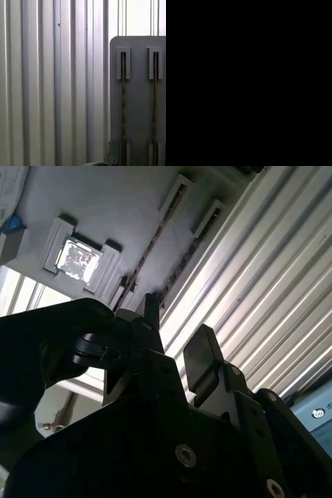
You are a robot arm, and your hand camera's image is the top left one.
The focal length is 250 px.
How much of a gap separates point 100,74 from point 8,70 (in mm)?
114

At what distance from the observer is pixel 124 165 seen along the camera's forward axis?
0.287m

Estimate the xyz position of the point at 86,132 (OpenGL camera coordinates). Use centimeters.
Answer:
(0.6, -6.1, -31.5)

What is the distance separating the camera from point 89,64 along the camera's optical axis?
0.307m

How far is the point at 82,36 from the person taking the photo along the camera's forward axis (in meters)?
0.305

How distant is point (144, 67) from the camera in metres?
0.285

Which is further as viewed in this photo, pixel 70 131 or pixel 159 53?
pixel 70 131

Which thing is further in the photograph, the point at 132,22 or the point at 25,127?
the point at 25,127

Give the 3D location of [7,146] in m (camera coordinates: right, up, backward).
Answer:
(-0.092, -0.079, -0.334)

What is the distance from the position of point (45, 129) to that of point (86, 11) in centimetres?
15.4

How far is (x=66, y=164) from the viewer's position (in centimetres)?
32.3

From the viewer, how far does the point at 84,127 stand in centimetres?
31.5

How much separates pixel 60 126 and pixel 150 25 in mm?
166

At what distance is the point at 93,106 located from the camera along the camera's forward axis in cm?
31.2

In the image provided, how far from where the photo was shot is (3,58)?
1.064ft

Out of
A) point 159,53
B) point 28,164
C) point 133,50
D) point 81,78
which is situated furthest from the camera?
point 28,164

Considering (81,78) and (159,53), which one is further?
(81,78)

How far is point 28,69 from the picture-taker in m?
0.320

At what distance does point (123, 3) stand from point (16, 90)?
169 mm

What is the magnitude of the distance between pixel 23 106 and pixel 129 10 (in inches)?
6.91

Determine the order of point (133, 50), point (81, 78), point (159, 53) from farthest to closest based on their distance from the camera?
point (81, 78), point (133, 50), point (159, 53)

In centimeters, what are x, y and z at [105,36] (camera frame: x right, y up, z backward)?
(2.8, 5.6, -29.9)

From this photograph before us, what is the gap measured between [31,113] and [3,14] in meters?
0.126
